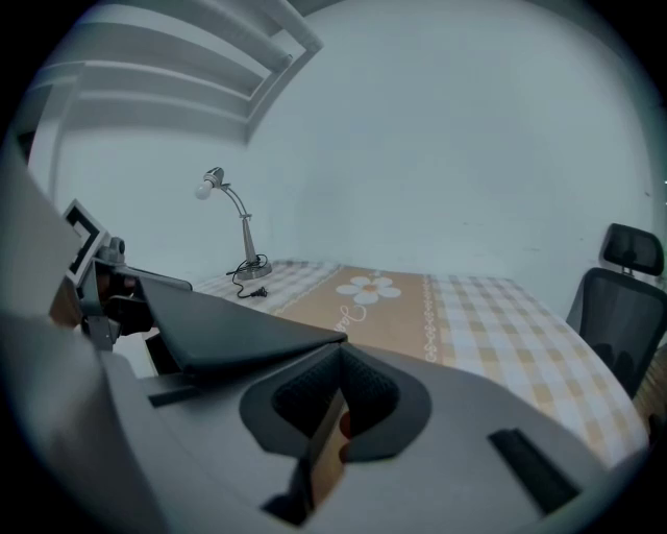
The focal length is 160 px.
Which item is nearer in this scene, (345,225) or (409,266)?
(409,266)

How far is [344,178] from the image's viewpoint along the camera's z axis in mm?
550

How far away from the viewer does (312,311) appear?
33.8cm

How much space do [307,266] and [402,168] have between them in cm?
52.2

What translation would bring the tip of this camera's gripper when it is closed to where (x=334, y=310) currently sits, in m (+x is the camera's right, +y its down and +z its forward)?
(-0.002, 0.047, 0.234)

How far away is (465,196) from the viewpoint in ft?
1.295

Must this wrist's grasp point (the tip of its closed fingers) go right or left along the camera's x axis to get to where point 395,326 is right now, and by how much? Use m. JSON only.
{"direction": "right", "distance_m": 0.113}

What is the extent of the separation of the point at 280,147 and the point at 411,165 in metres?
0.598

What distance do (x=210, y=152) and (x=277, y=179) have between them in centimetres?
40.2

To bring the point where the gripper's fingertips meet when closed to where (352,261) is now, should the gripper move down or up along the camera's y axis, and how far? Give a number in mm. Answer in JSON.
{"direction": "up", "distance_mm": 70}

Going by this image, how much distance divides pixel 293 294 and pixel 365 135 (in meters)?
0.602

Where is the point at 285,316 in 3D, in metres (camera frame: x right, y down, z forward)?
(-0.115, 0.111, 0.322)

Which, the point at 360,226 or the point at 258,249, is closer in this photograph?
the point at 360,226

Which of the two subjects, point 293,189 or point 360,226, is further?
point 293,189

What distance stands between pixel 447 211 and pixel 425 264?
0.194 meters

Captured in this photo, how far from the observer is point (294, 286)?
48.2cm

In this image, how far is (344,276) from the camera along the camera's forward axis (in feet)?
1.754

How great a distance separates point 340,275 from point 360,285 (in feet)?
0.361

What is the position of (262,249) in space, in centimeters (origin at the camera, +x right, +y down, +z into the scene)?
(-43.7, -9.0, 84.9)

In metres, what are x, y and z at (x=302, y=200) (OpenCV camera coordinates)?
(-0.155, -0.285, 0.652)

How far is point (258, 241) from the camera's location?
84.5 cm

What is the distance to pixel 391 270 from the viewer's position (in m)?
0.561

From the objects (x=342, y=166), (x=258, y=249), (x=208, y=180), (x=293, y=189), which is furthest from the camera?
(x=258, y=249)

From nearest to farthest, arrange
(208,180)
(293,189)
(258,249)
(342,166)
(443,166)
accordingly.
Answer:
(208,180) → (443,166) → (342,166) → (293,189) → (258,249)

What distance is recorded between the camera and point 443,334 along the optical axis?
0.229m

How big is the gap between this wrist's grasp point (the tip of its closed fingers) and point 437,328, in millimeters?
243

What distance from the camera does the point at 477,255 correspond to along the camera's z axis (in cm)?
42.1
